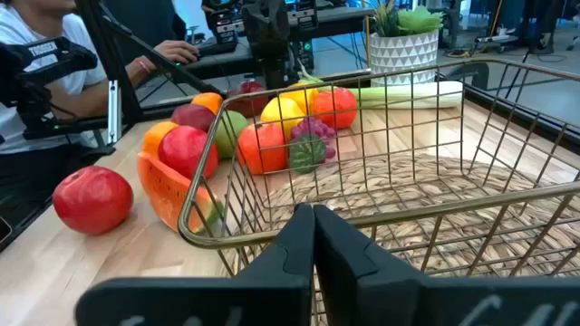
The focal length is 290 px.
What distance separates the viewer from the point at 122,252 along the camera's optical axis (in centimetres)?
32.4

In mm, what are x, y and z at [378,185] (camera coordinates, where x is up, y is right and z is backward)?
(-25, 110, -355)

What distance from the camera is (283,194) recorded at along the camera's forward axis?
0.36 m

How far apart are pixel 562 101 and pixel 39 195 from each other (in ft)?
10.88

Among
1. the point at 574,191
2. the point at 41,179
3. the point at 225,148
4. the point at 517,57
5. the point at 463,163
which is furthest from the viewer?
the point at 517,57

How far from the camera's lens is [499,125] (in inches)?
17.91

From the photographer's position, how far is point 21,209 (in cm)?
41.2

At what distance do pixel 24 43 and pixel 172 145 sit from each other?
65.9cm

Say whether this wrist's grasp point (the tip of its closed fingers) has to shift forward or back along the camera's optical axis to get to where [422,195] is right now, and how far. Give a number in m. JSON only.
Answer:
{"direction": "forward", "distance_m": 0.217}

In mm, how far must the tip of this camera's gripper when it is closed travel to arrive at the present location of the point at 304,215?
17

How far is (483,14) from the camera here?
420.9cm

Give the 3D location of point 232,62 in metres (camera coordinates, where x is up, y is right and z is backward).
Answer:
(0.352, -0.190, -1.001)

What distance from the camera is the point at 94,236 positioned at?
35.5 cm

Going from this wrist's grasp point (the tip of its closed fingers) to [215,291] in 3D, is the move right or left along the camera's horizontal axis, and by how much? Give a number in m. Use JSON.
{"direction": "left", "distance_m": 0.019}

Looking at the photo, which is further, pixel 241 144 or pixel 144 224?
pixel 241 144

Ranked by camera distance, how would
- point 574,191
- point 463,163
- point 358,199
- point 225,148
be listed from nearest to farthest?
point 574,191 → point 358,199 → point 463,163 → point 225,148

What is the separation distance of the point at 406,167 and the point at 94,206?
380mm

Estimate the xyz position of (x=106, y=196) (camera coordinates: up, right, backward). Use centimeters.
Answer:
(-3.6, -21.0, -33.8)

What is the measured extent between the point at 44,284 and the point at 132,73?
1.842 ft

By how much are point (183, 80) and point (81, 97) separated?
1.109ft

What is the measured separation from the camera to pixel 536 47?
3757 mm

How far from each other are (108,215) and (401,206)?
0.33 m

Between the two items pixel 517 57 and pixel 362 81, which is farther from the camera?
pixel 517 57

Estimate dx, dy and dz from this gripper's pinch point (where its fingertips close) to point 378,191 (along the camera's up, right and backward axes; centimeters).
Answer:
(-1.3, 9.5, -23.4)

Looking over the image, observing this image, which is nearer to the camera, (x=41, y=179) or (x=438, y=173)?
(x=438, y=173)

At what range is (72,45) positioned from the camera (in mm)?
840

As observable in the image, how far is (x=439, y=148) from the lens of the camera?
42.8 centimetres
